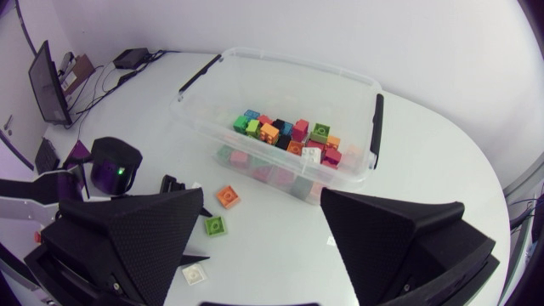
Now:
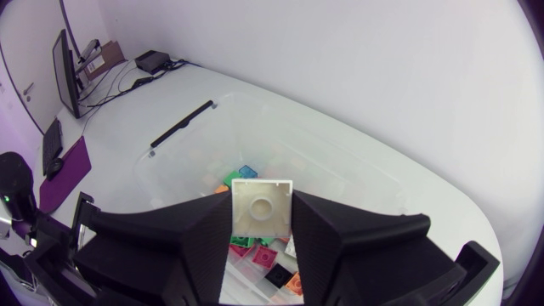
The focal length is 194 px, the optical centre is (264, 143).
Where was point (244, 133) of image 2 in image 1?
[245, 79]
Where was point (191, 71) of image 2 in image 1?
[173, 57]
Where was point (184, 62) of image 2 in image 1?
[162, 52]
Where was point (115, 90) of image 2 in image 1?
[100, 92]
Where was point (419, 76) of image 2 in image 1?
[372, 22]
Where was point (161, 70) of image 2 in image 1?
[142, 63]
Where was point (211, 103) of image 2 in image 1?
[219, 57]
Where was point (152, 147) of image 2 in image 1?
[181, 92]
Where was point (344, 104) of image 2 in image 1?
[315, 56]
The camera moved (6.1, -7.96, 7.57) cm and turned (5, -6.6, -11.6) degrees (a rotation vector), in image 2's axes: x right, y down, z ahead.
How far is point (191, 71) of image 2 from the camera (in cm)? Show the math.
In image 1: (173, 57)
Lens distortion: too large to triangulate
Estimated depth ≈ 71.0 cm
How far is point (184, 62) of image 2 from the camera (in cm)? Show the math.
In image 1: (162, 52)
Lens distortion: too large to triangulate
Estimated depth ≈ 75.7 cm
